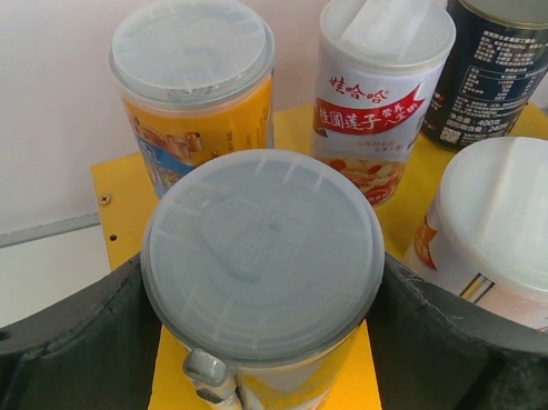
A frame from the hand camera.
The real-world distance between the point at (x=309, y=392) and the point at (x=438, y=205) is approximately 8 cm.
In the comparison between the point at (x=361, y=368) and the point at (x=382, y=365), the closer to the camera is the point at (x=382, y=365).
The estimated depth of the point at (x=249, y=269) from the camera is 11 cm.
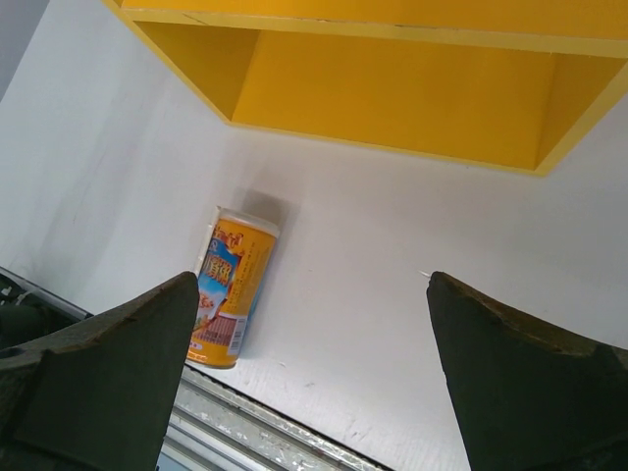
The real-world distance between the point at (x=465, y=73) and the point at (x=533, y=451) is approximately 39 cm.
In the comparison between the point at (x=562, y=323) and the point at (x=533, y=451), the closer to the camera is the point at (x=533, y=451).
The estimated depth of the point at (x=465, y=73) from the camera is 39 cm.
